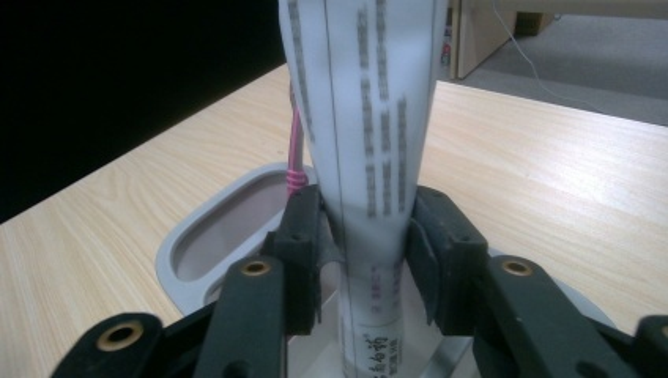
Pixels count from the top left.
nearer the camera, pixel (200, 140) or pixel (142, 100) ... pixel (200, 140)
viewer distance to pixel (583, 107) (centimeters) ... 135
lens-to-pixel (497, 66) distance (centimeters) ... 170
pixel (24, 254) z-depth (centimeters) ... 33
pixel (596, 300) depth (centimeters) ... 20
